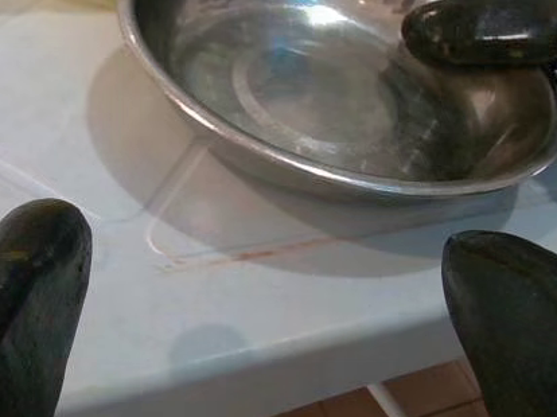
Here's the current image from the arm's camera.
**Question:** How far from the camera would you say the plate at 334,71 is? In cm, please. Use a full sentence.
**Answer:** Looking through the camera, the plate at 334,71 is about 24.4 centimeters away.

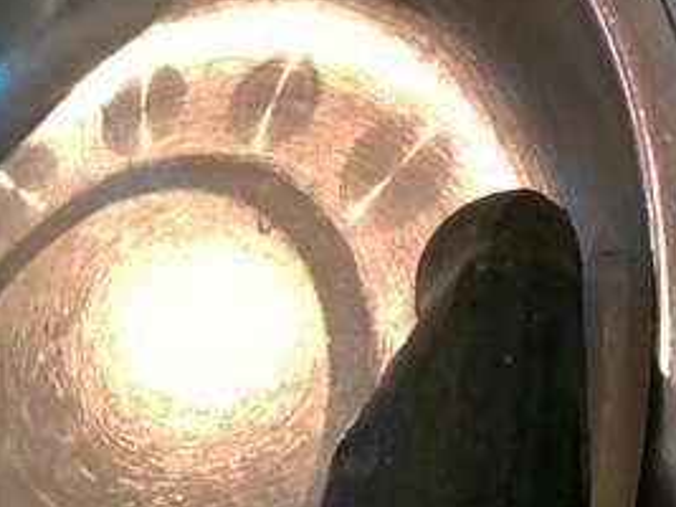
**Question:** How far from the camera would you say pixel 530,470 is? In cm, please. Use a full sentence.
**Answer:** Looking through the camera, pixel 530,470 is about 6.1 centimeters away.

